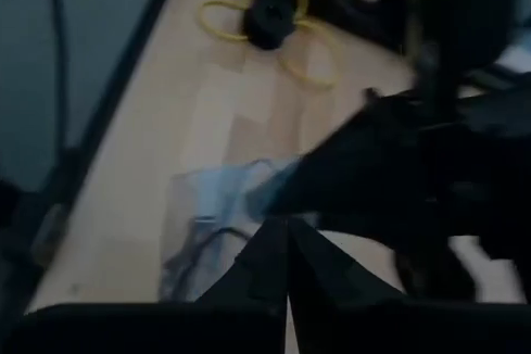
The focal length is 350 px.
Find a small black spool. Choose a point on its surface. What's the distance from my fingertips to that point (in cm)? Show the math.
Where the fingertips would meet: at (282, 231), depth ≈ 10.9 cm
Small black spool: at (268, 25), depth ≈ 44.3 cm
Ahead = object depth - fingertip depth = 44.3 - 10.9 = 33.4 cm
Right of the fingertips ≈ 1.6 cm
Down from the fingertips ≈ -20.3 cm
Total distance = sqrt(ahead^2 + right^2 + down^2) = sqrt(33.4^2 + 1.6^2 + (-20.3)^2) = 39.1 cm
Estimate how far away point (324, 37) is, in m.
0.525
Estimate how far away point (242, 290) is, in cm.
6.2
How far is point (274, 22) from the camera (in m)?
0.448
